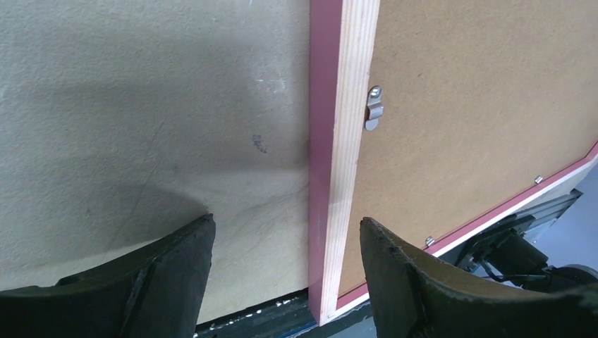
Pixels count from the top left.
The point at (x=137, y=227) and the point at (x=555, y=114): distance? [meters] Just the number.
0.355
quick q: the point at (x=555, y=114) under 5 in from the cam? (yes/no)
no
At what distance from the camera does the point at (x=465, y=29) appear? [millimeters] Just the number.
151
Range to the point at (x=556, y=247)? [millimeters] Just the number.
656
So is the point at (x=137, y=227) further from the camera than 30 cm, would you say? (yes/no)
no
